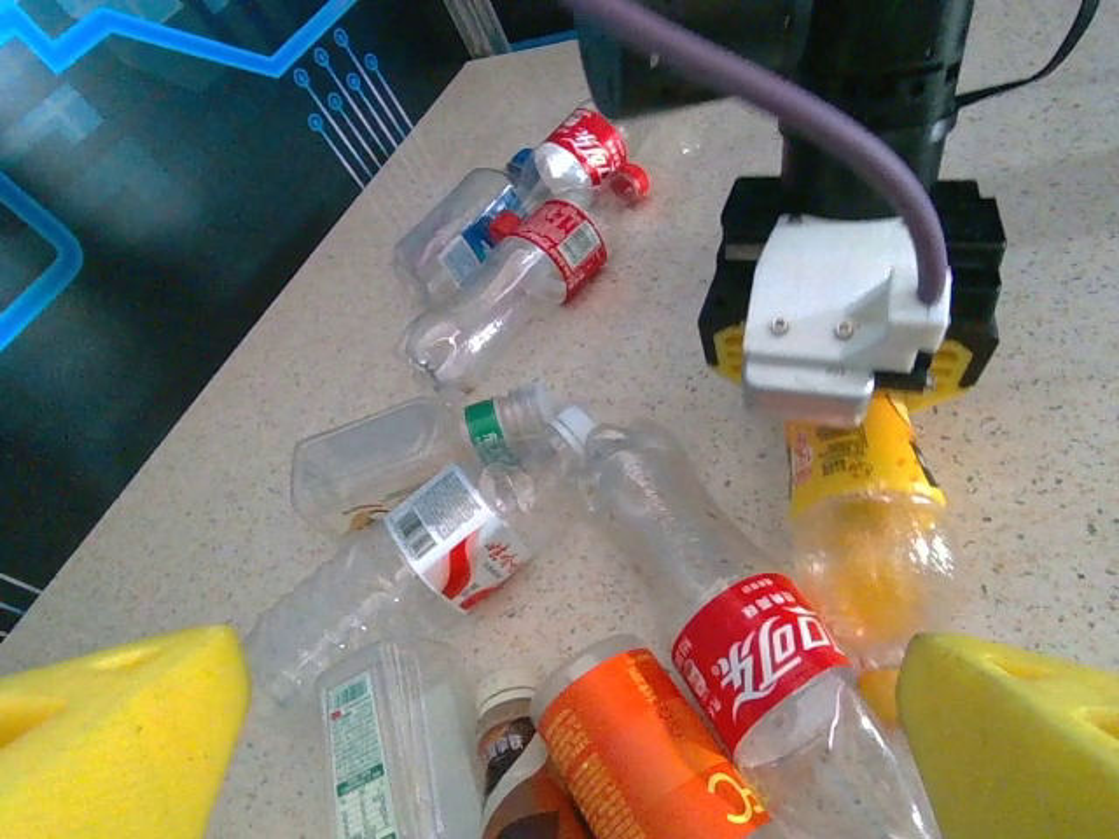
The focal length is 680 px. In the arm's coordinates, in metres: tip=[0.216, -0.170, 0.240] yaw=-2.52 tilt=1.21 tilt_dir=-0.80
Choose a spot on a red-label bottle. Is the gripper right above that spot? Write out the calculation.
Red-label bottle: at (756, 652)
Spot straight below the gripper: below the picture
Offset right in the picture: about 0.006 m
Offset up in the picture: about 0.062 m
Picture right, in the arm's axes = (cos(yaw), sin(yaw)) = (cos(-2.52), sin(-2.52)) = (-0.813, -0.582)
Picture up, in the arm's axes = (-sin(yaw), cos(yaw)) = (0.582, -0.813)
Move = offset right * picture right + offset up * picture up = 0.006 * (-0.813, -0.582) + 0.062 * (0.582, -0.813) = (0.031, -0.054) m
Target = tip + move = (0.216, -0.170) + (0.031, -0.054) = (0.247, -0.224) m
Distance to move = sqrt(0.031^2 + (-0.054)^2) = 0.062 m
Lined up (within 0.02 m)? 0.062 >= 0.02, so no
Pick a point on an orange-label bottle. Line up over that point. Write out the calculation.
Orange-label bottle: at (639, 754)
Spot straight below the gripper: below the picture
Offset right in the picture: about -0.041 m
Offset up in the picture: about 0.032 m
Picture right, in the arm's axes = (cos(yaw), sin(yaw)) = (cos(-2.52), sin(-2.52)) = (-0.813, -0.582)
Picture up, in the arm's axes = (-sin(yaw), cos(yaw)) = (0.582, -0.813)
Move = offset right * picture right + offset up * picture up = -0.041 * (-0.813, -0.582) + 0.032 * (0.582, -0.813) = (0.052, -0.002) m
Target = tip + move = (0.216, -0.170) + (0.052, -0.002) = (0.268, -0.172) m
Distance to move = sqrt(0.052^2 + (-0.002)^2) = 0.052 m
Lined up already (within 0.02 m)? 0.052 >= 0.02, so no
